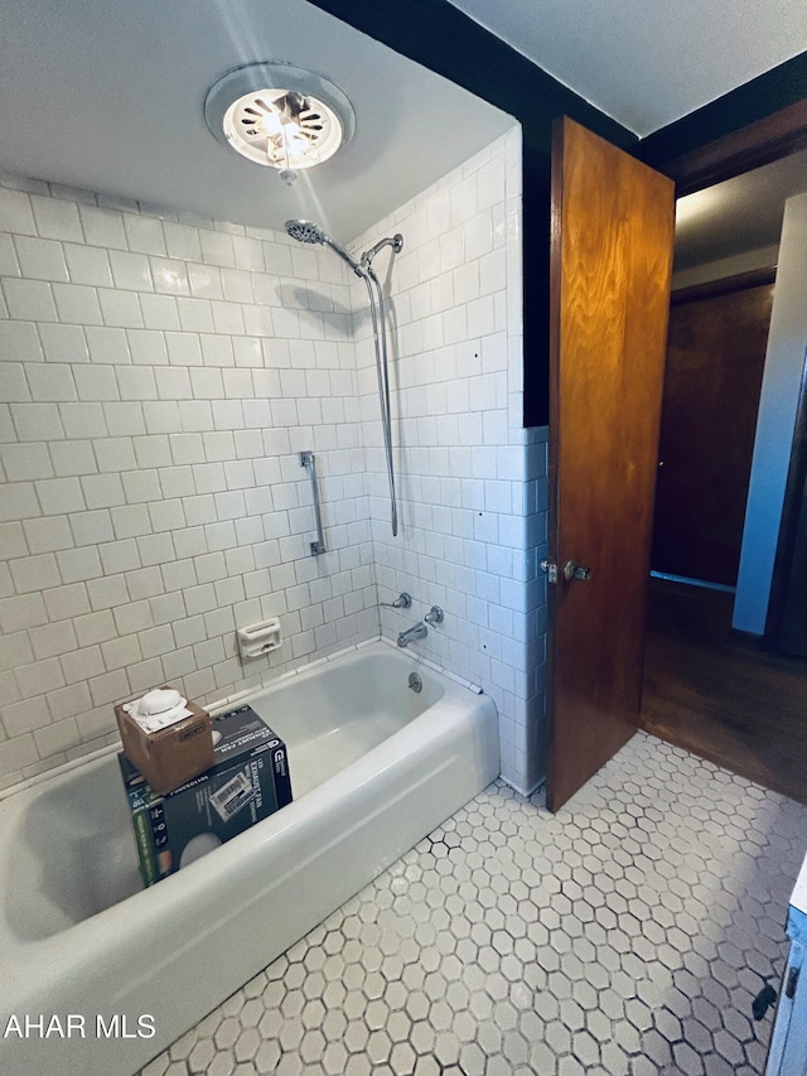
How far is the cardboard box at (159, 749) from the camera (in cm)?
120.8
